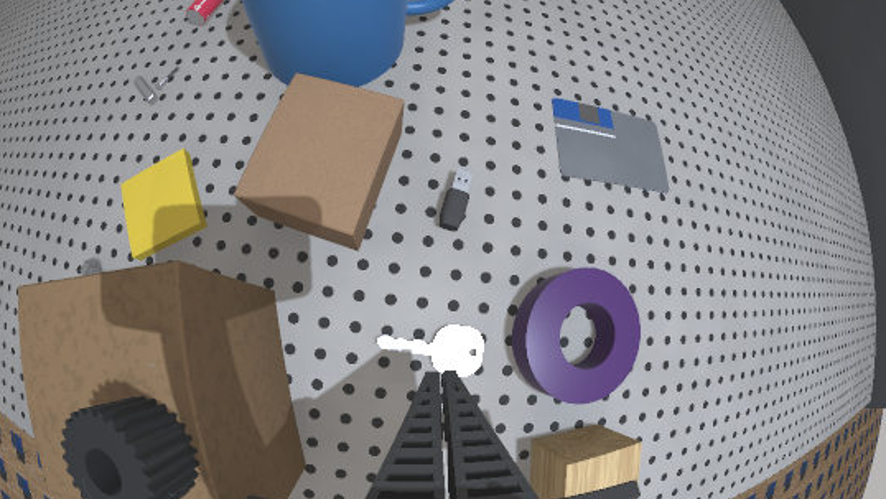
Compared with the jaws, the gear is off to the left.
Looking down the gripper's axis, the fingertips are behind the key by 3 cm.
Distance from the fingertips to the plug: 8 cm.
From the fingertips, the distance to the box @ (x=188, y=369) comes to 8 cm.
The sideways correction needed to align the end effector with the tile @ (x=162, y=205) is 14 cm to the left.
